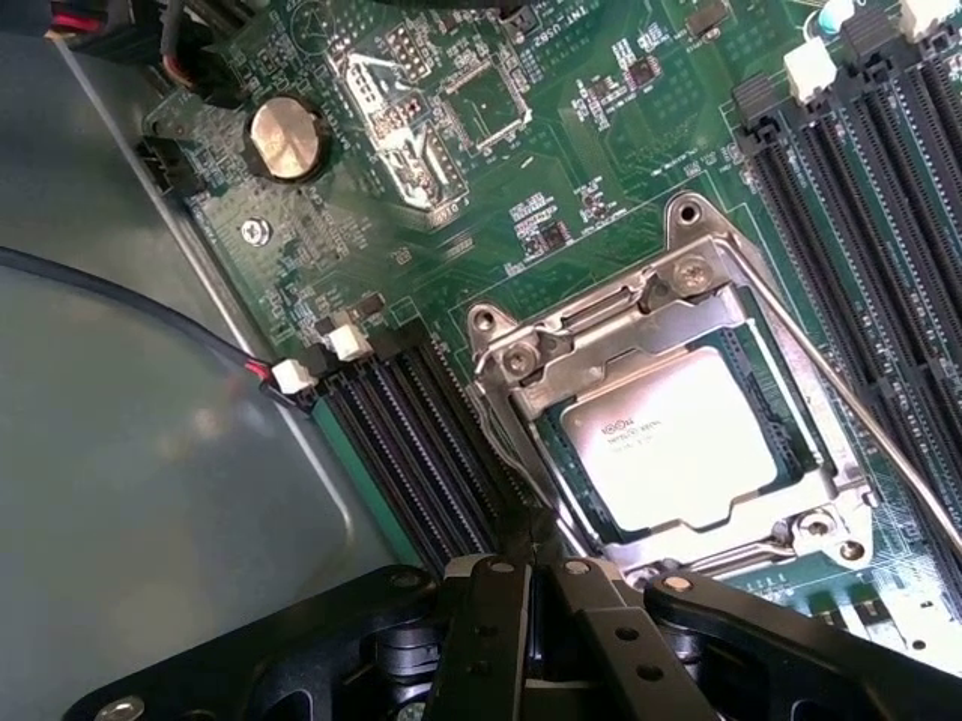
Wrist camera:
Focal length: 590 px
In this image, would the coin battery be right or left of the green motherboard at (496,239)? Answer in JSON.
Answer:
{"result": "left"}
Is the cpu too wide for the fingers, given they open to 0.7 in? Answer in JSON.
Answer:
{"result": true}
To reach the coin battery, does the cpu need to go left or right, judging by the image? Answer in JSON.
Answer:
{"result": "left"}
Toward the thin metal socket lever: must the coin battery shift left or right in the frame? Answer in JSON.
Answer:
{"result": "right"}
can you tell me if the coin battery is down or up from the cpu in the picture? Answer in JSON.
Answer:
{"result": "up"}
